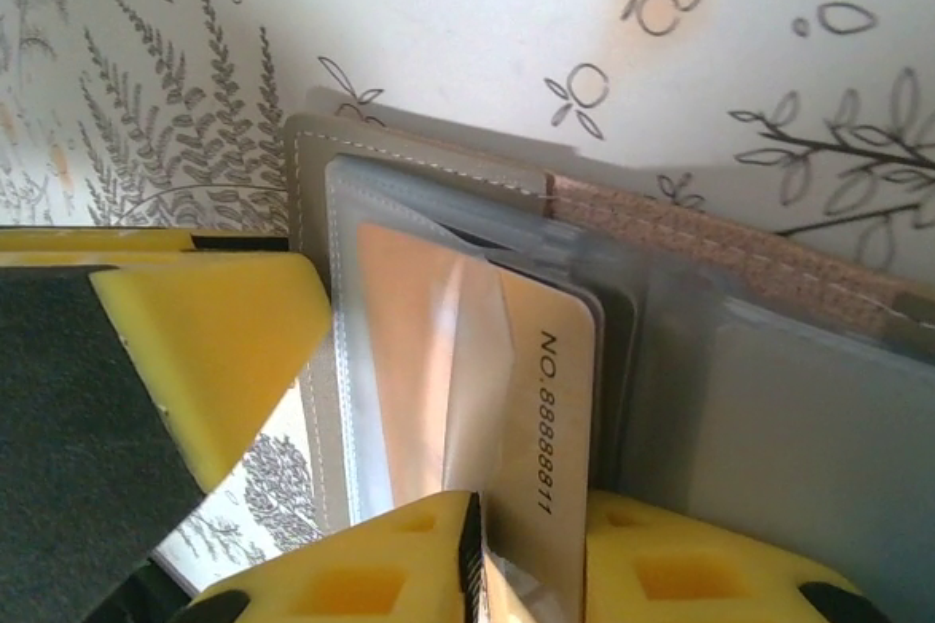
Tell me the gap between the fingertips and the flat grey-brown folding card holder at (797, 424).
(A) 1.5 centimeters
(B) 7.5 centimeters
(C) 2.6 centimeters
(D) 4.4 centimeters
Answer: (D)
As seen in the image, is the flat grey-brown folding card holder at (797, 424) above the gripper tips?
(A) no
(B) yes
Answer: (B)
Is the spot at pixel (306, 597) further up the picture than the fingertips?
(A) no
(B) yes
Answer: (A)
